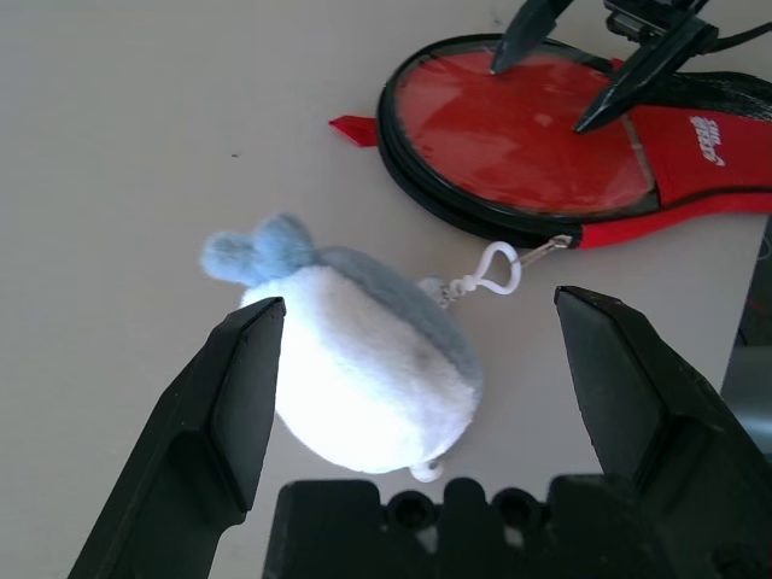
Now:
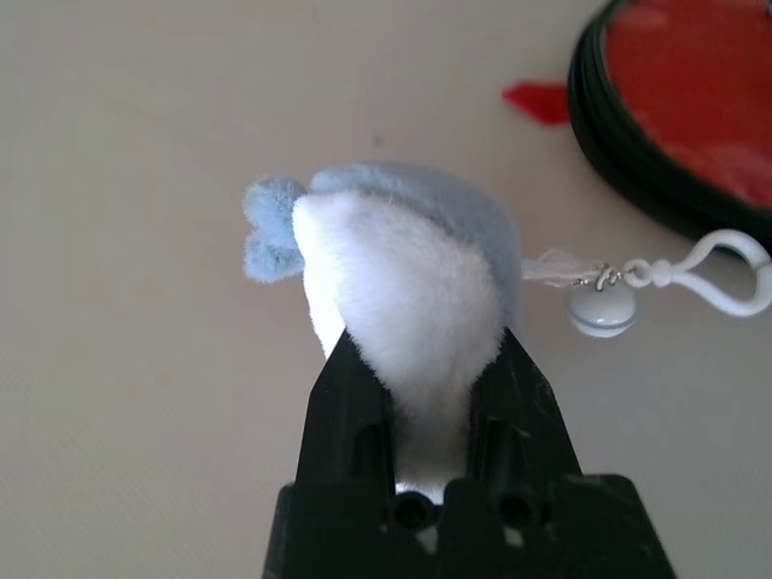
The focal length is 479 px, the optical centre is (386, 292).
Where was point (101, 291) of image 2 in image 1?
out of view
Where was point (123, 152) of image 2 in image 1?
out of view
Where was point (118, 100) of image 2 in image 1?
out of view
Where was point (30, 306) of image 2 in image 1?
out of view
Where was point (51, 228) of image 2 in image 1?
out of view
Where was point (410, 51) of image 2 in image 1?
[258, 89]
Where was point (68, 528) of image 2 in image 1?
out of view
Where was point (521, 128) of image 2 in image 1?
[341, 148]
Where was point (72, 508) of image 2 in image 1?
out of view
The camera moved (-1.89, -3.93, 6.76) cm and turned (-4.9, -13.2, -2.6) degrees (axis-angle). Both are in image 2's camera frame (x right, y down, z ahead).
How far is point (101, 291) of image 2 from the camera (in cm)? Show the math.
In image 1: out of view, so can't triangulate
Depth by eye ≈ 20.4 cm
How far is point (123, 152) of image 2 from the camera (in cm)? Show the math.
In image 1: out of view, so can't triangulate
Depth by eye ≈ 24.4 cm
